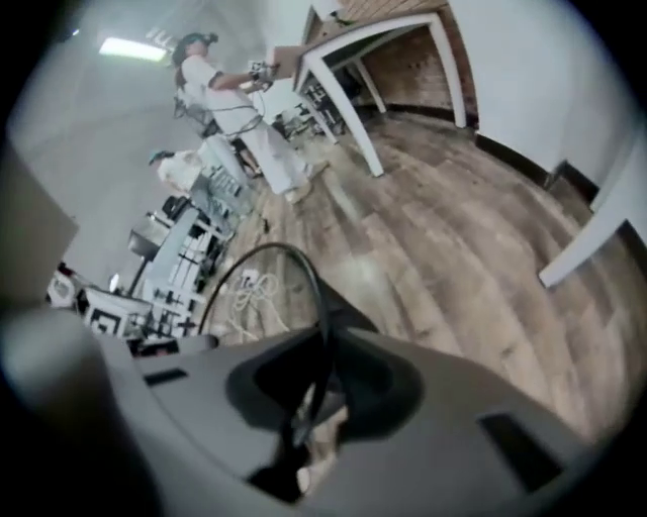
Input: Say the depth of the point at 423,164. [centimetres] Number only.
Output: 67.3
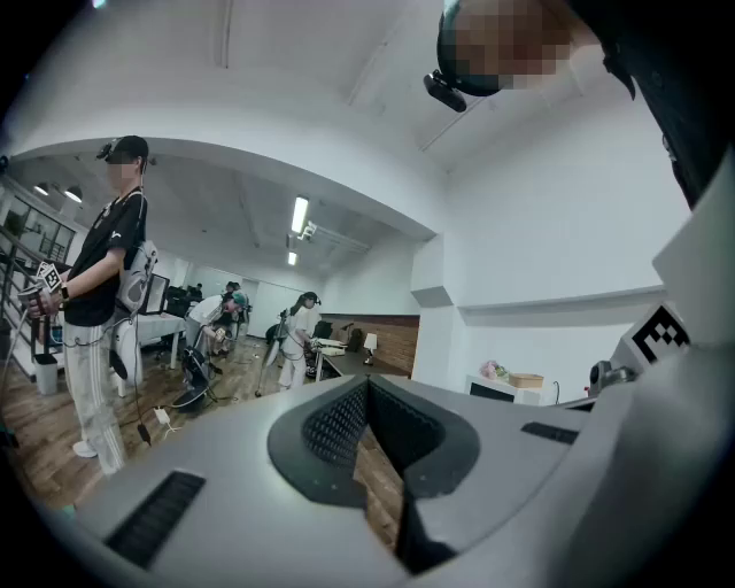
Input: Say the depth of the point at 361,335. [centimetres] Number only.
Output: 316.7
